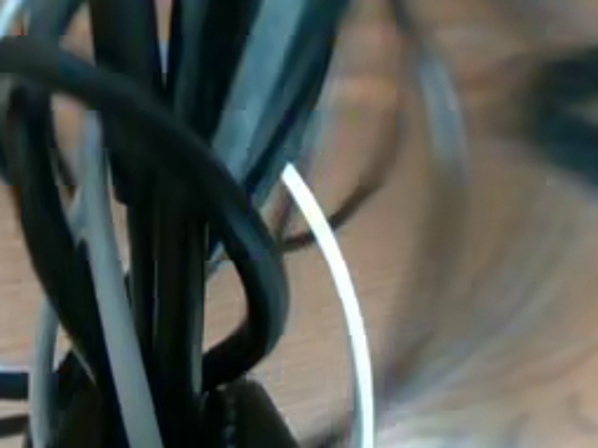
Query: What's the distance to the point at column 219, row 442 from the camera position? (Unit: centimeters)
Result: About 8.3 centimeters.
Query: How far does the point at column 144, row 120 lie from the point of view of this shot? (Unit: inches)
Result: About 3.2 inches.
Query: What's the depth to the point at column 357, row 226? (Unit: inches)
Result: About 15.2 inches.
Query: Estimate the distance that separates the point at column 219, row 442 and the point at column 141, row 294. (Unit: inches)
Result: About 0.7 inches.
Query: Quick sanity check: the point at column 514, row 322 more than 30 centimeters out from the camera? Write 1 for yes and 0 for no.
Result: 1
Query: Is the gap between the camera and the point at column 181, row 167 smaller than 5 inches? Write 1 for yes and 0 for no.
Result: 1
